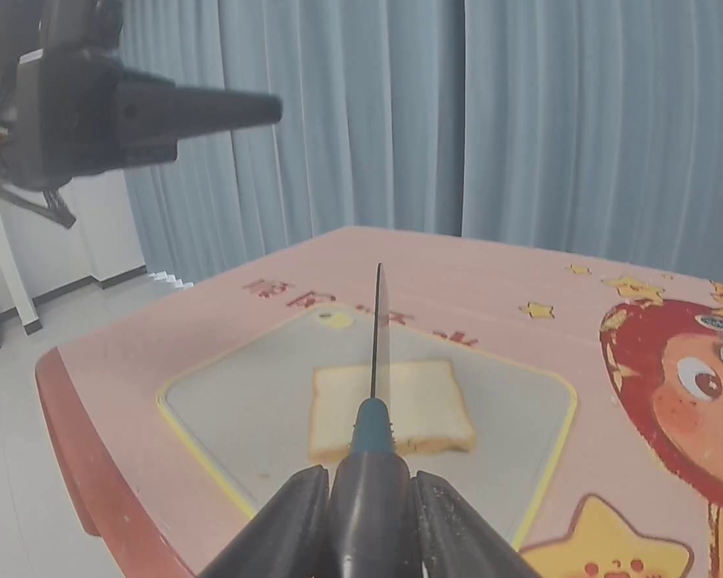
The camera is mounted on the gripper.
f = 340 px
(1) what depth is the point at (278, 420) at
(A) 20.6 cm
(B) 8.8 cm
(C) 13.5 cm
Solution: A
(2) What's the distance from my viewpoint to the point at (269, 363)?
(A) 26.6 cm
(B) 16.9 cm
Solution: A
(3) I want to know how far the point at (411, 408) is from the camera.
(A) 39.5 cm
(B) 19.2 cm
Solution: B
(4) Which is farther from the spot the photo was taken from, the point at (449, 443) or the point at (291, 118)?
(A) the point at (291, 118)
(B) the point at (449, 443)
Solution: A
